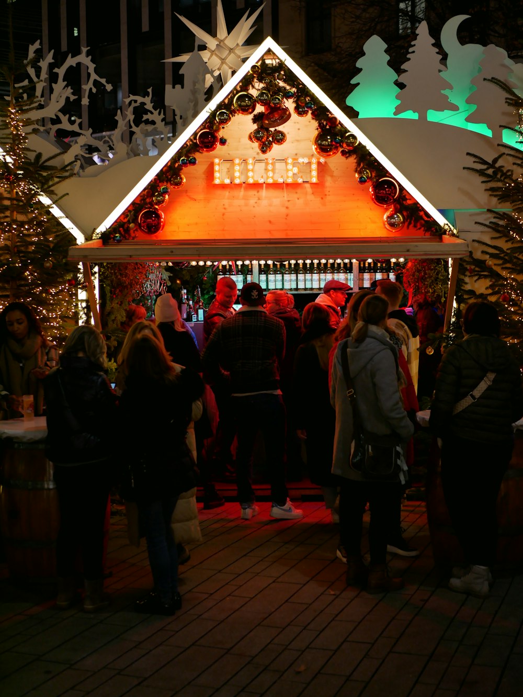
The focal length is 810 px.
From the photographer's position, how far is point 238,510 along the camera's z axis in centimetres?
732

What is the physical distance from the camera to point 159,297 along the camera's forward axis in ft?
23.3

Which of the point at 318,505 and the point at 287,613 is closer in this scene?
the point at 287,613

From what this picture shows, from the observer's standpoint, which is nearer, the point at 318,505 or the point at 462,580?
the point at 462,580

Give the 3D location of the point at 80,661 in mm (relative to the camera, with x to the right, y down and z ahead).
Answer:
(-957, 1654, 4301)

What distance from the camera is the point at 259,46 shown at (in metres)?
8.55

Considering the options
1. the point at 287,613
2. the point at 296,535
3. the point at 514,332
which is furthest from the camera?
the point at 514,332

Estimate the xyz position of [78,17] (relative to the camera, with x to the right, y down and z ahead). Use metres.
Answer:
(-8.99, -16.30, 39.97)

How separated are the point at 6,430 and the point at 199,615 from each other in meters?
1.77

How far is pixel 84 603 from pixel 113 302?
4.41 m

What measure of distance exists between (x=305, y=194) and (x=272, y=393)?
9.79 ft

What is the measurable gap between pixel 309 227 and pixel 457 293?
1.78 metres

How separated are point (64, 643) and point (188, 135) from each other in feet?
19.1

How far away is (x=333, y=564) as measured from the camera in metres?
5.76

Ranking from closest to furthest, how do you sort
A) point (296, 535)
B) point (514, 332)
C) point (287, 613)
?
1. point (287, 613)
2. point (296, 535)
3. point (514, 332)

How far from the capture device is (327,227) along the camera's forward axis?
898 cm

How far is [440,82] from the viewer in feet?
29.4

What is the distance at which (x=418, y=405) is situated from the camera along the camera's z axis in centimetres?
674

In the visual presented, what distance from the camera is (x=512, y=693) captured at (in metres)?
3.82

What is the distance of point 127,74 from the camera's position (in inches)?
1480

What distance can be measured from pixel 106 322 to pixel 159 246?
1.24 meters

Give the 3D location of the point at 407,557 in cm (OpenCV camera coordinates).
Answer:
(106, 152, 589)

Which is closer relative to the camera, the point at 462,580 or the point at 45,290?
the point at 462,580
